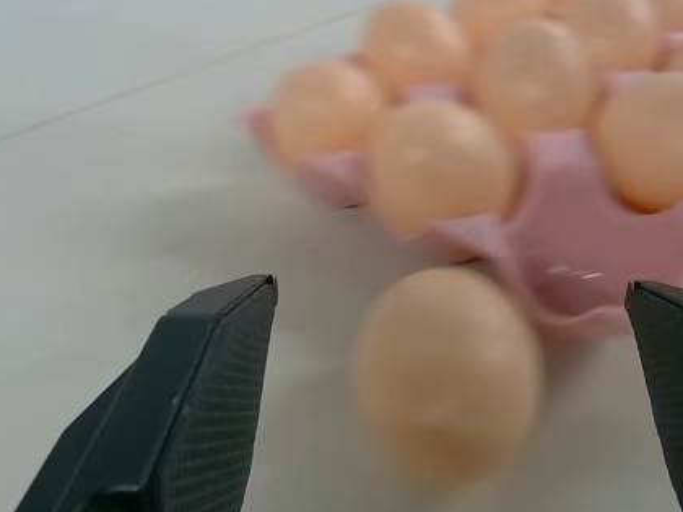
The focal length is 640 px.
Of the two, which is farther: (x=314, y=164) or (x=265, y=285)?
(x=314, y=164)

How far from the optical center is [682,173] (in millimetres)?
163

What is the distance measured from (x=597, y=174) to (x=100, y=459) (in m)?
0.150

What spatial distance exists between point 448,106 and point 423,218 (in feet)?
0.108

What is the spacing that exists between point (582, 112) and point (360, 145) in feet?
0.226

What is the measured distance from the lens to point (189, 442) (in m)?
0.066

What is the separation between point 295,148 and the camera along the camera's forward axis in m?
0.204

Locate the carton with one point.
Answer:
(589, 233)

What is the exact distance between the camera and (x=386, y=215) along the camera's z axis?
181 mm

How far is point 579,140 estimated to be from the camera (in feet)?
0.583

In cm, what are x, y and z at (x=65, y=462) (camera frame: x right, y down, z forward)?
(-2.6, 2.0, 6.4)

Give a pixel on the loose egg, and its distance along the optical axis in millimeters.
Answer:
[448, 368], 120 millimeters

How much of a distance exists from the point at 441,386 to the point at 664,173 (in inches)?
3.70

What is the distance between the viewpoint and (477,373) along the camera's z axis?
0.119m

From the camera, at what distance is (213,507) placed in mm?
74

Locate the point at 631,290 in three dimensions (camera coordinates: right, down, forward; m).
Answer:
(0.046, 0.005, 0.099)

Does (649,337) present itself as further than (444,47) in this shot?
No

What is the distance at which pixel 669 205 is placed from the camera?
0.166 m

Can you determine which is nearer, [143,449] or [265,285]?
[143,449]
